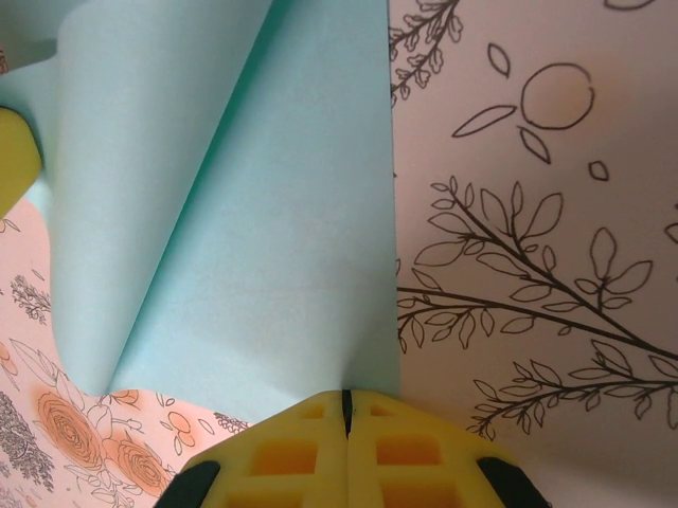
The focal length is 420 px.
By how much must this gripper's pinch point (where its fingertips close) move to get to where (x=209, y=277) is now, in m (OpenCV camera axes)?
(-0.032, -0.030, 0.003)

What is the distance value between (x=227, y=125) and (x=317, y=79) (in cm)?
2.1

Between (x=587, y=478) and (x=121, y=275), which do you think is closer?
(x=587, y=478)

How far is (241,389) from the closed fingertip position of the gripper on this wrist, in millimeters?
31

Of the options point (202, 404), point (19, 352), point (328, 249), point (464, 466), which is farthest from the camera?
point (19, 352)

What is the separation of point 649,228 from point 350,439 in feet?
0.182

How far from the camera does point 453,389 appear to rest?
0.081 meters

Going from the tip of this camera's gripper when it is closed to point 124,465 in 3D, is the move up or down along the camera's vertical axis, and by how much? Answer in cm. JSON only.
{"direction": "down", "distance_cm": 4.6}

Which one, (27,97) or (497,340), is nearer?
(497,340)

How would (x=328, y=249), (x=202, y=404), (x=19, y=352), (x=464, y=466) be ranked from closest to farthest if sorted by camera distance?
(x=464, y=466)
(x=328, y=249)
(x=202, y=404)
(x=19, y=352)

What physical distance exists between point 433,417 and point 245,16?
0.076m

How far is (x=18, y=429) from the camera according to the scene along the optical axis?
7.54 inches

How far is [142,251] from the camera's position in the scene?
0.094m

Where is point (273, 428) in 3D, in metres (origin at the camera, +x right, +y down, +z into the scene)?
(-0.012, 0.031, 0.073)

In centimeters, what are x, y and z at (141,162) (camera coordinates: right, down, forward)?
(-3.8, -1.7, 7.8)

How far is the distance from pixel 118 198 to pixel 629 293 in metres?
0.093

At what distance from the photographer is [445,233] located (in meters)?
0.070

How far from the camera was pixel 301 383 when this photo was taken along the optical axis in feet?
0.320

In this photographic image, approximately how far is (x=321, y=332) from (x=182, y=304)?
39 millimetres

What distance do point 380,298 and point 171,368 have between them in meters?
0.071

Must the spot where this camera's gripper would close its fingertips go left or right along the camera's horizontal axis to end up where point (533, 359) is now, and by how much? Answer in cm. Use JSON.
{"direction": "right", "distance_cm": 3.2}

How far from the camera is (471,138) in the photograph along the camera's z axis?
0.063 meters

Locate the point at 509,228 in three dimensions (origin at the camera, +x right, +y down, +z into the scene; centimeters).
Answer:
(2.6, -0.4, 6.5)

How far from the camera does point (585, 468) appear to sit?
7.4cm

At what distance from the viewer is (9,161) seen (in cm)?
8.7

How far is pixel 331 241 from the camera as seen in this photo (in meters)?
0.080

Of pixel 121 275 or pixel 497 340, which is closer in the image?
pixel 497 340
